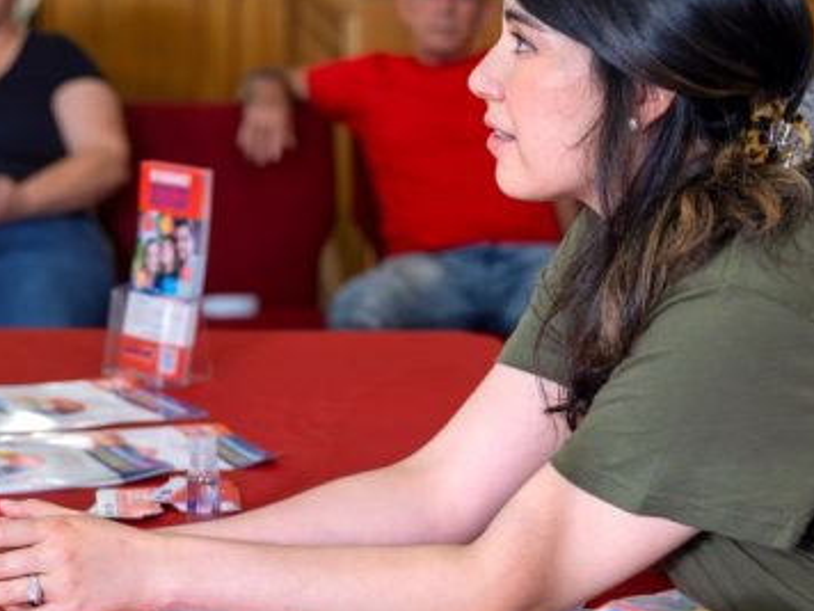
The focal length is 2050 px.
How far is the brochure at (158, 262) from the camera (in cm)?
248.8
